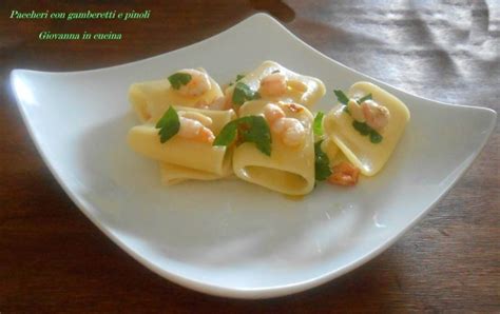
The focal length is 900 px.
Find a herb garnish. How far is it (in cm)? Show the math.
Pixel: (246, 133)
Edge pixels: (219, 133), (270, 134)
Size in the image = sqrt((270 - 219)^2 + (134 - 133)^2) = 51 px
Actual size: about 2.6 cm
Distance from the camera = focal length * actual size / size in the image = 900 * 2.6 / 51 = 45.9 cm
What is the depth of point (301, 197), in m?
0.450
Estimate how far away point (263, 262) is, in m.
0.410
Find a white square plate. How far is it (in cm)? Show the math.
Pixel: (238, 212)
Edge pixels: (36, 144), (441, 195)
Size in the image = sqrt((441 - 36)^2 + (195 - 144)^2) = 408 px
Actual size: about 20.3 cm
Distance from the camera = focal length * actual size / size in the image = 900 * 20.3 / 408 = 44.8 cm
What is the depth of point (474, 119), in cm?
47.0
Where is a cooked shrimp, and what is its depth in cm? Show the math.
Pixel: (195, 131)
Edge pixels: (180, 124), (214, 138)
Size in the image = sqrt((214 - 180)^2 + (138 - 124)^2) = 37 px
Actual size: about 1.8 cm
Distance from the camera = focal length * actual size / size in the image = 900 * 1.8 / 37 = 43.8 cm
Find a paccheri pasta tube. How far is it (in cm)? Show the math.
Pixel: (185, 150)
Edge pixels: (129, 144), (229, 152)
Size in the image = sqrt((229 - 129)^2 + (152 - 144)^2) = 100 px
Actual size: about 5.1 cm
Distance from the camera = focal length * actual size / size in the image = 900 * 5.1 / 100 = 45.9 cm
